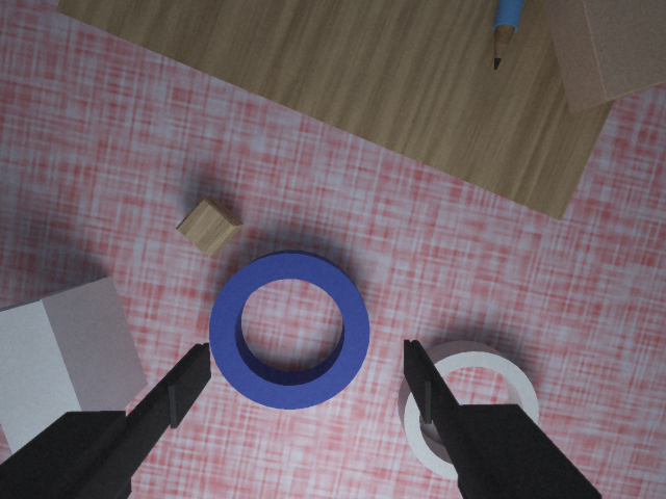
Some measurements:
What's the 3D distance the block at [209, 226] to the box at [65, 359]? Roughly is fine. Say it as you would aloud.
eleven centimetres
Looking at this photo, would you say the block at [209, 226] is nearer to the camera than the box at [65, 359]? Yes or no?
no
How far apart are pixel [433, 445] and pixel [303, 350] in real space, point to point? Roughly is fine. Say it as you would aloud.
twelve centimetres
Could you estimate how far pixel [235, 449] is from the camera? Roughly is fine. Say it as you would aloud.
thirty-one centimetres
Estimate the distance between the camera and pixel [534, 284]. Roughly is fine. Say it as you would aloud.
thirty-one centimetres
Measure pixel [318, 238] to pixel [235, 449], straight line. Roughly is fine. Say it as you would aloud.
eighteen centimetres
